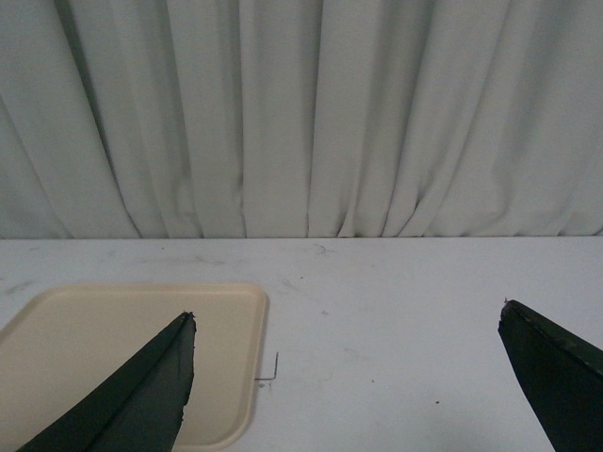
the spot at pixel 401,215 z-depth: 57.2 centimetres
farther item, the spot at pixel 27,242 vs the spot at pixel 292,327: The spot at pixel 27,242
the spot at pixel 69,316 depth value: 46.9 centimetres
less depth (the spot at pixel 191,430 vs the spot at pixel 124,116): The spot at pixel 191,430
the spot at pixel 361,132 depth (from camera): 48.3 centimetres
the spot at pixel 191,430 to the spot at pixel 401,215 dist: 40.1 centimetres
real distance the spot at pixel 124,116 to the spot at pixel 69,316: 26.4 centimetres
